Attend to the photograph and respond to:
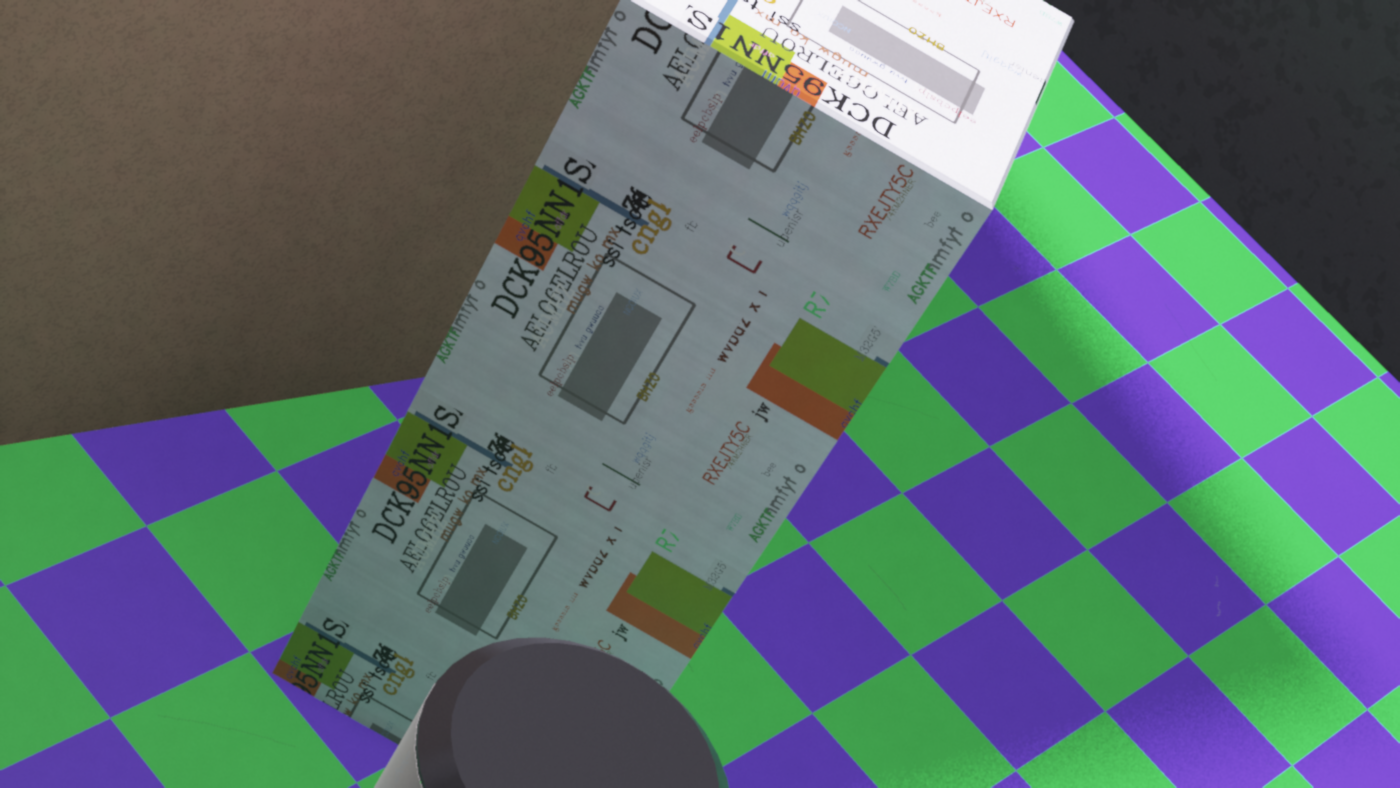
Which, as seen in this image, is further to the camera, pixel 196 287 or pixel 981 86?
pixel 196 287

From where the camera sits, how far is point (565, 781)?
1.513 ft

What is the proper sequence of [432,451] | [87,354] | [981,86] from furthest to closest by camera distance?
[87,354]
[432,451]
[981,86]

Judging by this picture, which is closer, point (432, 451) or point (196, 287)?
point (432, 451)

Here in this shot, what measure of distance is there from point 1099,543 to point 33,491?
0.275 meters

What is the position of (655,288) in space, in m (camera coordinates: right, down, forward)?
(-0.008, -0.019, 0.533)

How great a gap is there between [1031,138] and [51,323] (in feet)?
1.145

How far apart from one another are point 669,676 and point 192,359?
0.135 meters

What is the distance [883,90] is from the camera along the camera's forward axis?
1.671 feet

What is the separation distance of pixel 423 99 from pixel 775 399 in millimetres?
121

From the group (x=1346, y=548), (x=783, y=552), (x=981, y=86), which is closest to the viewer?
(x=981, y=86)

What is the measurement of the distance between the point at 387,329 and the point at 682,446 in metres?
0.144

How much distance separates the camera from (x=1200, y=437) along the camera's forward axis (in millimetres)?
807

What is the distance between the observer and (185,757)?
1.977 feet

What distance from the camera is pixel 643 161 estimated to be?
0.517 metres

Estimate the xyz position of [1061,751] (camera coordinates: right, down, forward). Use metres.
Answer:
(0.085, 0.084, 0.706)

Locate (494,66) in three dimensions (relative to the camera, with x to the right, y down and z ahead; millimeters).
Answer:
(-42, -68, 619)

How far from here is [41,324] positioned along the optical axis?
610mm

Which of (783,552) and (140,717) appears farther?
(783,552)

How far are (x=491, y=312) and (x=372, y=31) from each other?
75mm

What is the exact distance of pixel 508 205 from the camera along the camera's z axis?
663mm

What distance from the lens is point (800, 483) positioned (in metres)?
0.549

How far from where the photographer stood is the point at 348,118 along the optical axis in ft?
1.994
